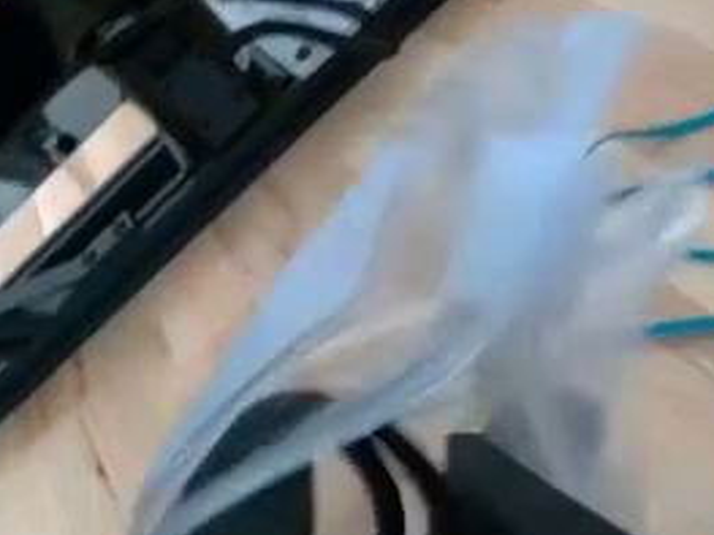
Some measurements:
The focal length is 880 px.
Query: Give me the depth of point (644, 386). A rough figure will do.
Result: about 24 cm
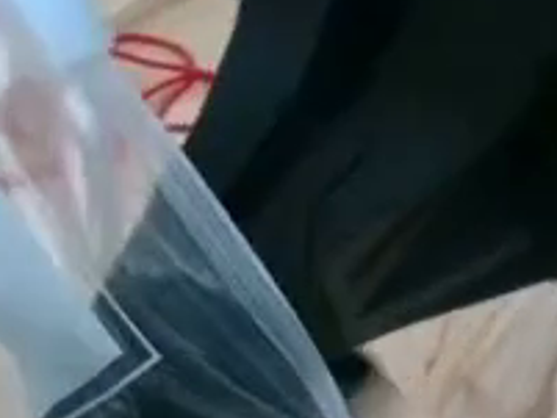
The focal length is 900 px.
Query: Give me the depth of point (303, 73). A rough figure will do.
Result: about 13 cm
